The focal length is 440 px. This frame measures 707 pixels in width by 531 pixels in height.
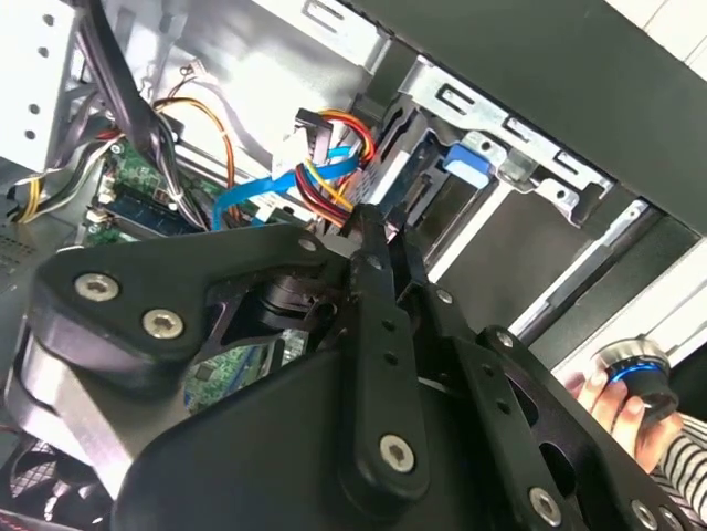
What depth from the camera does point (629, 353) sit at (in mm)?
406

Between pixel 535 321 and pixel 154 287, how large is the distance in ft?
0.521

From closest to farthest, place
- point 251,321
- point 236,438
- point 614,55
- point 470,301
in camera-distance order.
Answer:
point 236,438 → point 251,321 → point 614,55 → point 470,301

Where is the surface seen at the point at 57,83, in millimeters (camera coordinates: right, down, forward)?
(-98, -60, 145)

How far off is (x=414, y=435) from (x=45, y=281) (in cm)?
6.0

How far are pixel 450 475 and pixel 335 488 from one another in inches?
0.87

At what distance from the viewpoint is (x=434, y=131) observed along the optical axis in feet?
0.540

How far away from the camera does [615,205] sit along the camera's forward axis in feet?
0.513

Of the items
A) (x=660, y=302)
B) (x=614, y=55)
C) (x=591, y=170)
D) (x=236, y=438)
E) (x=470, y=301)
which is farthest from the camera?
(x=660, y=302)

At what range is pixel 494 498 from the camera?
0.068 meters

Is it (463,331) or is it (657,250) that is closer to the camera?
(463,331)

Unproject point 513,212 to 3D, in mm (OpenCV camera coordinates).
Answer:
(98, -31, 266)

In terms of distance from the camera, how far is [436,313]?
118mm

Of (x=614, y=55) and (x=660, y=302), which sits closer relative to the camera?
(x=614, y=55)

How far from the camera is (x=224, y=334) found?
0.333 feet

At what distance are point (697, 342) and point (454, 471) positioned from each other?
46.8 centimetres

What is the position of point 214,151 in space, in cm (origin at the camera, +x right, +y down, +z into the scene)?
(-9.8, -8.1, 31.4)

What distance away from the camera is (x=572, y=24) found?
0.401 ft

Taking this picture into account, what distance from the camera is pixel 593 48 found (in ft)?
0.411

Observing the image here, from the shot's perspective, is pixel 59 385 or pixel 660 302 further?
pixel 660 302

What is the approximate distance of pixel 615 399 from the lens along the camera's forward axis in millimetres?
389

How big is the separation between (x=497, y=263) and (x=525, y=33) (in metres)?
0.146

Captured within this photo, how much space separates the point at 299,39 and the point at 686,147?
0.746ft
